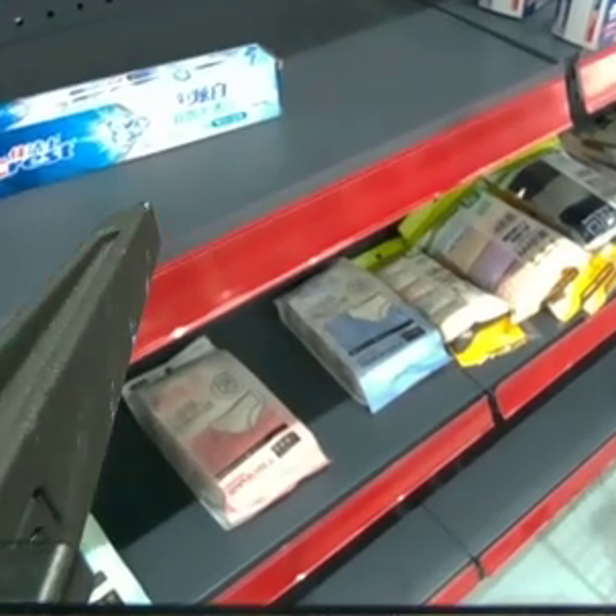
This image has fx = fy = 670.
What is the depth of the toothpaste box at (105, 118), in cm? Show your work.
Physical size: about 5.1 cm
Endpoints: (97, 80), (116, 163)
Apparent size = sqrt((116 - 97)^2 + (163 - 80)^2) = 85 px
Depth = focal length * physical size / apparent size = 670 * 5.1 / 85 = 40.2 cm
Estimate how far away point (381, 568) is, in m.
1.046
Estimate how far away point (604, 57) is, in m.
0.529
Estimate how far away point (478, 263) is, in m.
0.900
